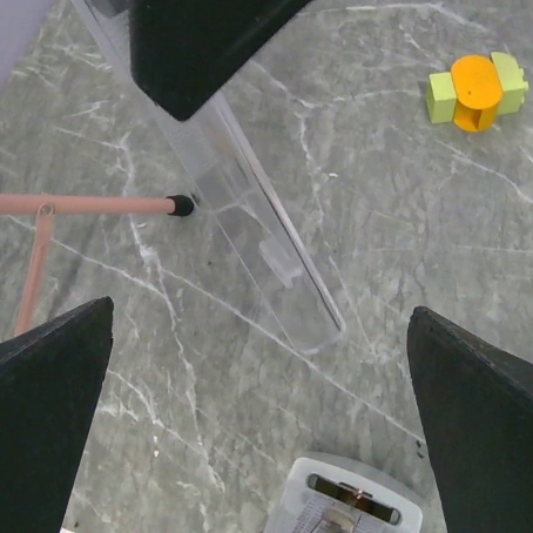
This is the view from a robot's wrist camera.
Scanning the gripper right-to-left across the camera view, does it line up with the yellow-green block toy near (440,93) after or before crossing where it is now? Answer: Before.
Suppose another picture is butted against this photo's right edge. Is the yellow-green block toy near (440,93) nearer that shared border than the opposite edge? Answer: Yes.
